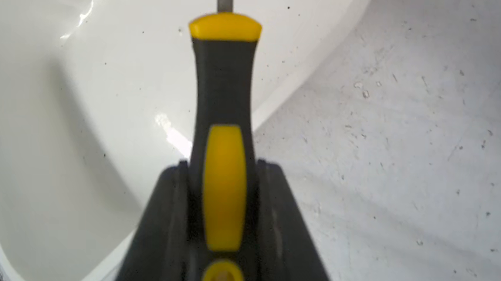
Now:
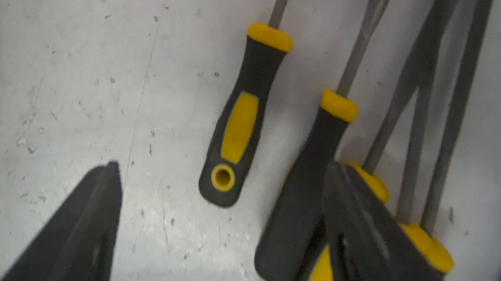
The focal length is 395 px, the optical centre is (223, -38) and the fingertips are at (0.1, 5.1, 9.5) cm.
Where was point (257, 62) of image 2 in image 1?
out of view
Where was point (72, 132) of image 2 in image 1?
[408, 98]
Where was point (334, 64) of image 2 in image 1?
out of view
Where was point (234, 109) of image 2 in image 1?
out of view
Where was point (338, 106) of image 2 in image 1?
out of view
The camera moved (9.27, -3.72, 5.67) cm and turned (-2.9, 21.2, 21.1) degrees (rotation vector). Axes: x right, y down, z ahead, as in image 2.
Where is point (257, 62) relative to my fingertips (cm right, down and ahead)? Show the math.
In image 1: out of view, so can't triangulate
Depth by eye ≈ 14.2 cm
Right of the camera ≈ 1.2 cm
Down from the camera ≈ 3.4 cm
From the fingertips = (right, down, depth) − fingertips = (1.2, 3.4, 14.2) − (0.1, 5.1, 9.5) = (1.1, -1.7, 4.7) cm
Between the fingers? no
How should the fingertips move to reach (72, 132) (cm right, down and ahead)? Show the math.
In image 1: (408, 98)
Lens distortion: small
With the camera's turn undone = (408, 98) rotated by (2.9, -21.2, -21.1) degrees = (279, 21)
Disparity in x = 279 − 72 = 207 px
Pixels from centre = 279 − 223 = 56 px
Depth = (focal length × move right − pixels from centre × move ahead) / disparity = (395 × 9.27 − 56 × 5.67) / 207 = (3661.65 − 317.52) / 207 = 3344.13 / 207 = 16.2 cm
Right of the camera ≈ -6.2 cm
Down from the camera ≈ 6.5 cm
From the fingertips = (right, down, depth) − fingertips = (-6.2, 6.5, 16.2) − (0.1, 5.1, 9.5) = (-6.3, 1.4, 6.7) cm
Between the fingers? no
